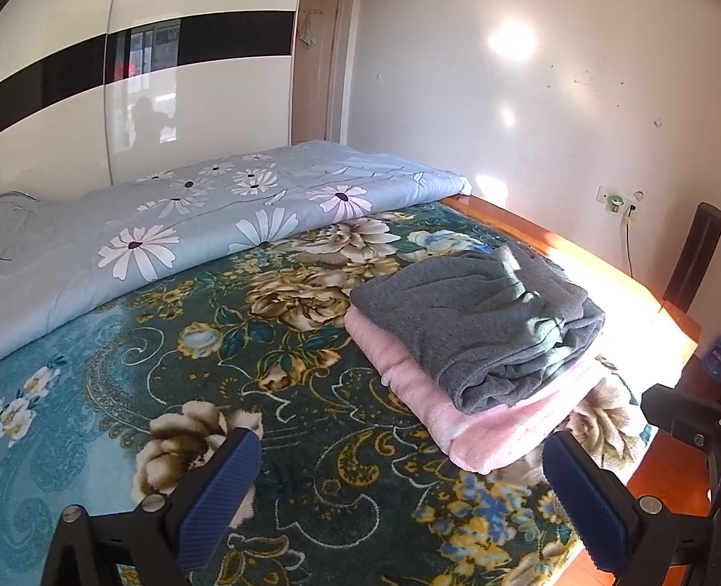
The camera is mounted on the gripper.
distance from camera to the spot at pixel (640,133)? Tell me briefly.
Estimated at 1.108m.

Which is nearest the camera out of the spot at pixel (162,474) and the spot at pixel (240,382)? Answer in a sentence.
The spot at pixel (162,474) sits closer.

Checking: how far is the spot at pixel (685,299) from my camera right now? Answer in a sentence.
That's 0.948m.

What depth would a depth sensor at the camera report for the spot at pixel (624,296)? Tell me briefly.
0.568m or so.

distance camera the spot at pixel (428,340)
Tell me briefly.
About 0.277m from the camera.

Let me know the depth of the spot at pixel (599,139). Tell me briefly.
Around 1.312m.

